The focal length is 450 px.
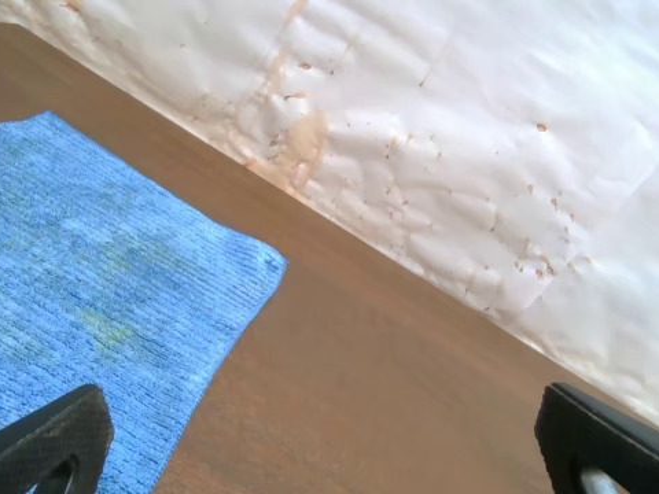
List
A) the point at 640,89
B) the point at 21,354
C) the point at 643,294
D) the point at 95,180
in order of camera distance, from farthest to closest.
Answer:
the point at 643,294
the point at 640,89
the point at 95,180
the point at 21,354

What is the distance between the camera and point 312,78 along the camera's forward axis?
0.572 m

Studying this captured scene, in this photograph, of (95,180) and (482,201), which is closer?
(95,180)

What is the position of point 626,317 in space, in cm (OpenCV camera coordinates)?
(41.3, 9.8, 62.9)

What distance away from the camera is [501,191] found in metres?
0.591

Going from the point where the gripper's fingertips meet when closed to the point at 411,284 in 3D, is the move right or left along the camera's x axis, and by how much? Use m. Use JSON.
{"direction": "right", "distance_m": 0.113}

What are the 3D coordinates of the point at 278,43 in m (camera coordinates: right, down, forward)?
(-0.066, -0.258, 0.561)

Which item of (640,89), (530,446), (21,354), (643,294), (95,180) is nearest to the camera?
(21,354)

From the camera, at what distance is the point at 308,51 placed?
1.838 ft

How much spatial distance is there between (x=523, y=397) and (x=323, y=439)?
0.314 metres

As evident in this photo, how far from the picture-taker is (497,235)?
0.612m

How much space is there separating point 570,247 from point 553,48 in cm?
25.3

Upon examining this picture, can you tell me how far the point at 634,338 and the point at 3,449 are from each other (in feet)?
2.468

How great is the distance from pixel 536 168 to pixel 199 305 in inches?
17.83

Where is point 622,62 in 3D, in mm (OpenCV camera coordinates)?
(339, -214, 525)

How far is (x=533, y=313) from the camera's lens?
64.4 cm

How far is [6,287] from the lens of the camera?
0.275 meters

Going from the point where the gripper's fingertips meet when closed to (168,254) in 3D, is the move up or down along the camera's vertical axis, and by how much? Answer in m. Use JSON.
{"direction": "up", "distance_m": 0.029}

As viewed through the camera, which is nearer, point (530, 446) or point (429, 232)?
point (530, 446)

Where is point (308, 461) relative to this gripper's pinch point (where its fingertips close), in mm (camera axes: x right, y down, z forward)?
(-11, 109, 203)

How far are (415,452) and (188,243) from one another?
0.269 meters

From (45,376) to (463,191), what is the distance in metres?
0.511

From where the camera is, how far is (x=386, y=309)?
0.520m

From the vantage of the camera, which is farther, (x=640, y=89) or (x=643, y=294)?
(x=643, y=294)

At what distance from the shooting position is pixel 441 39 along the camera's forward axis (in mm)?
539

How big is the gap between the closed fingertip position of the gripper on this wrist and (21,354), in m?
0.233

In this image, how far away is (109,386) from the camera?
0.262m
